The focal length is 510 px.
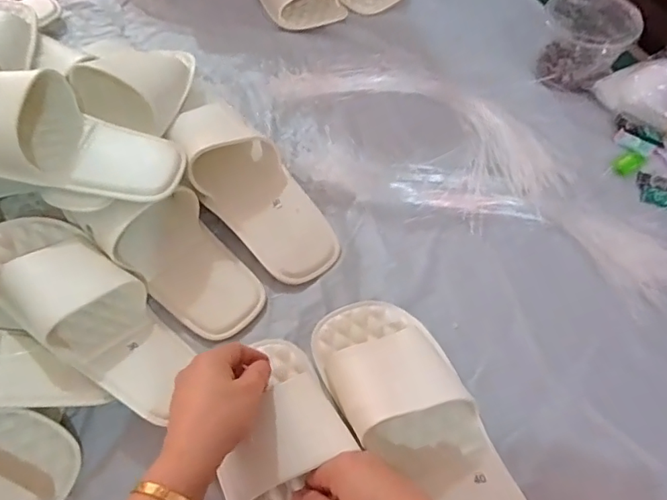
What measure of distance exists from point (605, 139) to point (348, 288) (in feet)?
1.253

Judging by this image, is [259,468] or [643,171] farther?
[643,171]

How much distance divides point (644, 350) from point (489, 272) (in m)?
0.160

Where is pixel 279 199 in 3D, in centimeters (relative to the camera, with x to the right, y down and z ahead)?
(-6.3, -5.5, 57.6)

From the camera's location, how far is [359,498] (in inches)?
13.61

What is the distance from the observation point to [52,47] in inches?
24.06

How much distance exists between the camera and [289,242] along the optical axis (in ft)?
1.815

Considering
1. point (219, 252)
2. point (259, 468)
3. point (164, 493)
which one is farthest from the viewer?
point (219, 252)

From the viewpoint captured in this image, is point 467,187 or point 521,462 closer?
point 521,462

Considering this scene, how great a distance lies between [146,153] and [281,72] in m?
0.255

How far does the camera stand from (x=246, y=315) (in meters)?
0.511

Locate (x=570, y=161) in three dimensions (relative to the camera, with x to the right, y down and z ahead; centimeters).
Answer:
(27.7, -10.2, 64.4)

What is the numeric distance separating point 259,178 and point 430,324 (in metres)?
0.250

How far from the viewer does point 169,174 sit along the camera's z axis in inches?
20.03

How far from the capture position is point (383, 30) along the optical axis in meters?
0.780

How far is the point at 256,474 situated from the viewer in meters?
0.385

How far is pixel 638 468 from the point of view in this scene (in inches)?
17.84

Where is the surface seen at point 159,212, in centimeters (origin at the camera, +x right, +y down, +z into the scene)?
(-19.5, -4.0, 55.3)

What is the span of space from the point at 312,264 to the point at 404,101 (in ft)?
0.900

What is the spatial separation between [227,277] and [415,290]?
0.650 feet

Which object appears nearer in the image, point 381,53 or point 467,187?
point 467,187

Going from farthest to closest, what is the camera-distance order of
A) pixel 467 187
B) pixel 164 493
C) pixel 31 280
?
pixel 467 187 → pixel 31 280 → pixel 164 493

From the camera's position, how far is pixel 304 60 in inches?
28.23
